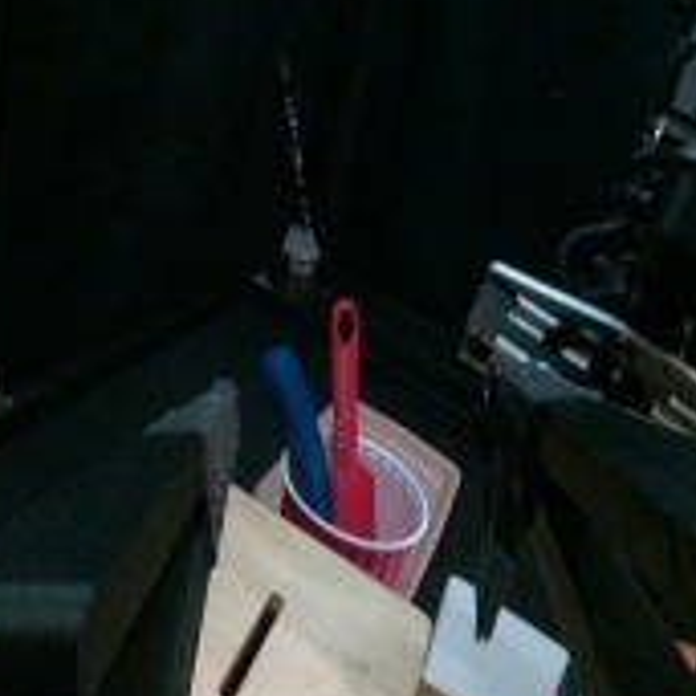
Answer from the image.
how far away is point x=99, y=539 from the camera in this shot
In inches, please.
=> 3.4 in
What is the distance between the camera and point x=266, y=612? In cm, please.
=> 24.9 cm
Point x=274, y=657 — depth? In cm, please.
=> 23.4 cm
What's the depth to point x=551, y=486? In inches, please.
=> 4.8 in
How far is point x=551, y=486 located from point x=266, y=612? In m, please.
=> 0.156 m
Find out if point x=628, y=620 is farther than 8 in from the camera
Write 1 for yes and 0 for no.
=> 0
